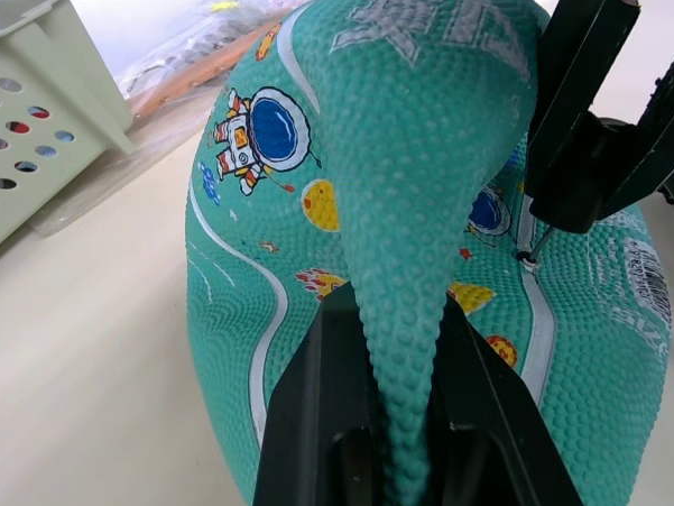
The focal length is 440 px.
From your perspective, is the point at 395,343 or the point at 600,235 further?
the point at 600,235

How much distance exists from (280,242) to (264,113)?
0.112ft

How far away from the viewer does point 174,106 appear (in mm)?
438

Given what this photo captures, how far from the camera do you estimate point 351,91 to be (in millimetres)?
73

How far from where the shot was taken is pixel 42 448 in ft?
0.656

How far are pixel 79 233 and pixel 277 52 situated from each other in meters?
0.282

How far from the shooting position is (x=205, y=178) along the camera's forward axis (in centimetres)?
13.6

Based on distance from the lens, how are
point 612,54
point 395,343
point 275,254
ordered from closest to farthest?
point 395,343 < point 612,54 < point 275,254

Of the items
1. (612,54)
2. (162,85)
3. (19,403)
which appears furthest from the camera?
(162,85)

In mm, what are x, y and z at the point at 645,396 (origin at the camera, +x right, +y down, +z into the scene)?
(71, 33, 101)

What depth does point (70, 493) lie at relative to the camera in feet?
0.599

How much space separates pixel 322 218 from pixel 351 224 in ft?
0.160

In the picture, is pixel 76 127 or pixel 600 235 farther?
pixel 76 127

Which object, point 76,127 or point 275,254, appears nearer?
point 275,254

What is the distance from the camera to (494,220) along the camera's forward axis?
0.128 metres

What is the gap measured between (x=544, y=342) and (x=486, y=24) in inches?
2.63

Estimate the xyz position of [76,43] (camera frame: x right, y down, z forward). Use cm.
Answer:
(-19.5, -15.7, 32.7)

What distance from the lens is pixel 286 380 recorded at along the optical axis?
2.43 inches

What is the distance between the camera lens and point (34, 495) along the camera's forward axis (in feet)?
0.606

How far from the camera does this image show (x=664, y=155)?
0.098 m

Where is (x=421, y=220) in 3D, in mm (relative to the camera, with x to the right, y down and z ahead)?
(12, -5, 64)

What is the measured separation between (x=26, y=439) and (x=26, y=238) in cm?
18.0

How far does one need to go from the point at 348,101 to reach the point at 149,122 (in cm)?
40.7
